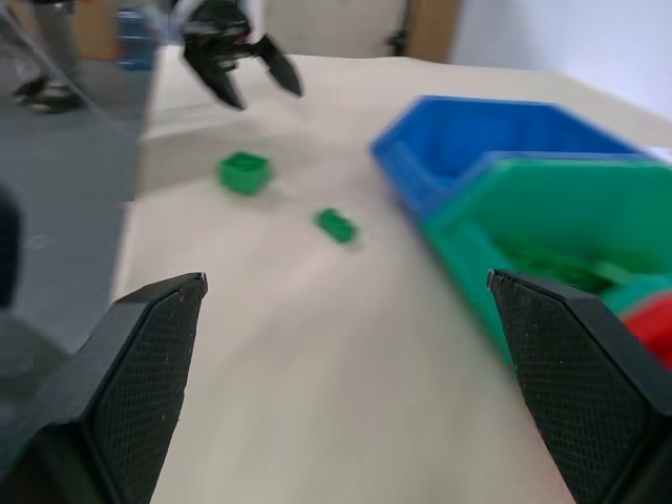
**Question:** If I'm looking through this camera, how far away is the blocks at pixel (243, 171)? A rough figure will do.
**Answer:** 33 cm.

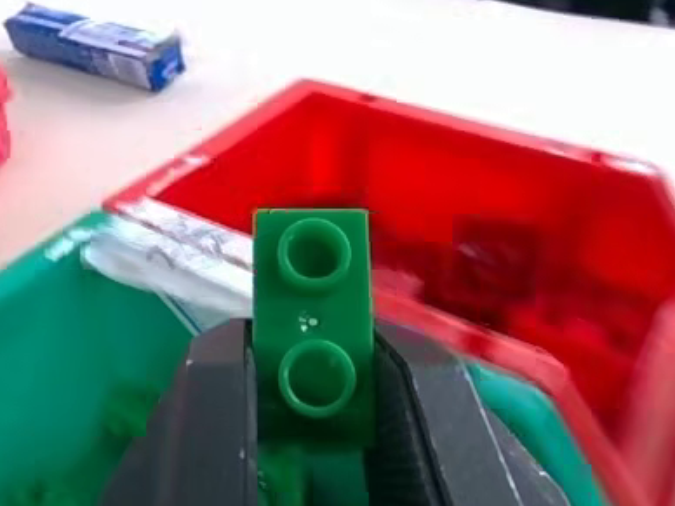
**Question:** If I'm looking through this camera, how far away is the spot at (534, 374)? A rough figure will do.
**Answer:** 15 cm.

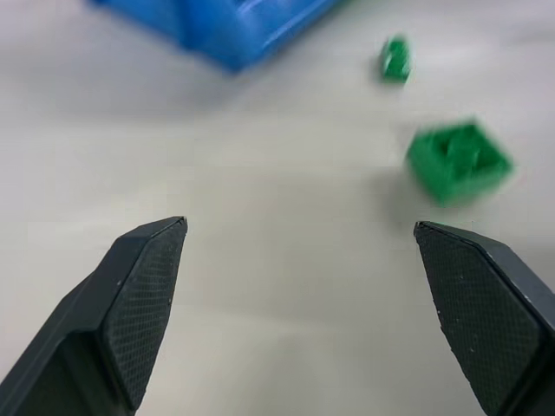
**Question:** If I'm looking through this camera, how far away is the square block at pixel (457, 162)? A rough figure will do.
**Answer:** 16 cm.

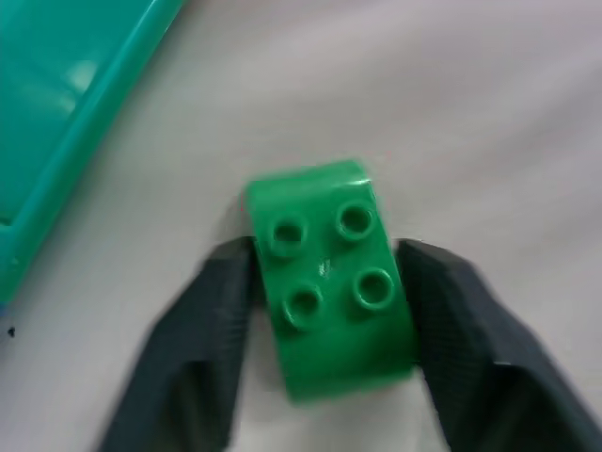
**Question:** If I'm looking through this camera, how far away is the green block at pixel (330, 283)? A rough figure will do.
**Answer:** 9 cm.

